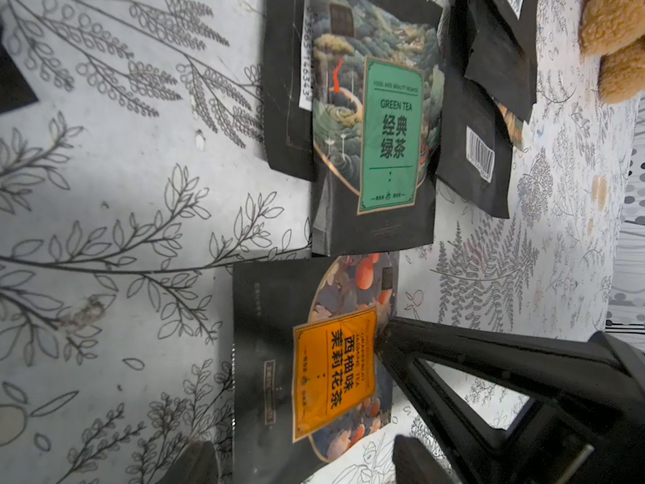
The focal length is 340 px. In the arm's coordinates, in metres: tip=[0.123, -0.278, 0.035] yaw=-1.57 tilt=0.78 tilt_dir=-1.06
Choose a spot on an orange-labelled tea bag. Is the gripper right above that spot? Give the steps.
Orange-labelled tea bag: pixel (332, 375)
Spot straight below the gripper: (255, 419)
Error right in the image ≈ 0.034 m
Error up in the image ≈ 0.004 m
Image right, in the arm's axes = (cos(yaw), sin(yaw)) = (cos(-1.57), sin(-1.57)) = (0.001, -1.000)
Image up, in the arm's axes = (-sin(yaw), cos(yaw)) = (1.000, 0.001)
Move = error right × image right + error up × image up = 0.034 × (0.001, -1.000) + 0.004 × (1.000, 0.001) = (0.004, -0.034) m
New position = tip + move = (0.123, -0.278) + (0.004, -0.034) = (0.127, -0.312) m
Length of the move = √(0.004² + (-0.034)²) = 0.034 m
Lined up (within 0.02 m)? 0.034 ≥ 0.02, so no
